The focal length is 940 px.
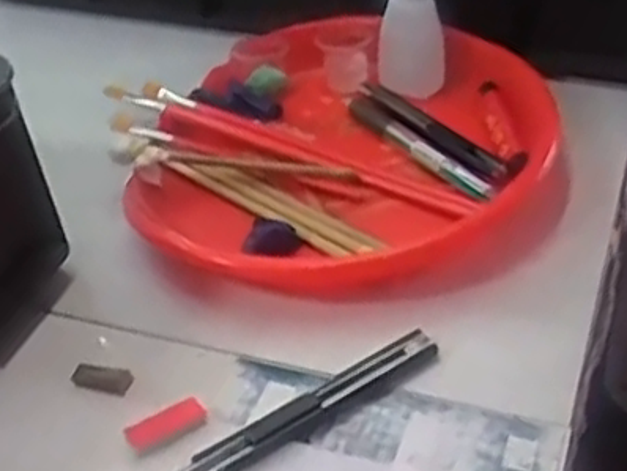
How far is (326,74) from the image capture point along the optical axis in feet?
2.036

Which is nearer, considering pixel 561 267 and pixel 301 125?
pixel 561 267

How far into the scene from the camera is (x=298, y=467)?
401 millimetres

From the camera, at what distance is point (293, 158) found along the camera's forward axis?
22.03 inches

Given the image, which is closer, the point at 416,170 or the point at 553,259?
the point at 553,259

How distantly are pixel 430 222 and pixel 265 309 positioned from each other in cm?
10.4

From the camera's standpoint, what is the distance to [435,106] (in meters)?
0.604

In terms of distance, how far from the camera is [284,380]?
0.445 metres

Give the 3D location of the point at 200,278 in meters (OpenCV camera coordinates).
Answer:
(-0.058, 0.022, 0.491)

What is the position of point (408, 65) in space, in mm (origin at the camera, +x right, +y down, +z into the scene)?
(61, -109, 596)

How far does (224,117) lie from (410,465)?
27.0 cm

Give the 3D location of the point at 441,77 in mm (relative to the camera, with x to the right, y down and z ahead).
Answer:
(83, -102, 600)

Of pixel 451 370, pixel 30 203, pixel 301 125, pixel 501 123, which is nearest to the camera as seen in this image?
pixel 451 370

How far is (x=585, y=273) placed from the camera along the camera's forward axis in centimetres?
48.1

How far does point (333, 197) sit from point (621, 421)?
233mm

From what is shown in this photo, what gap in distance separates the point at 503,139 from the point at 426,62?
86 millimetres

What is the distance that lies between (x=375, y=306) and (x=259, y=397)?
0.073 meters

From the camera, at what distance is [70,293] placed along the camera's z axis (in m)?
0.504

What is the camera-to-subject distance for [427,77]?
59.7cm

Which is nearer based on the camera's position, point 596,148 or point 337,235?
point 337,235

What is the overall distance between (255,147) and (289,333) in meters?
0.151

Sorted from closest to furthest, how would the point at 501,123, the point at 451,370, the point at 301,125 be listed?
the point at 451,370, the point at 501,123, the point at 301,125

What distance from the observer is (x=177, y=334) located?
474mm
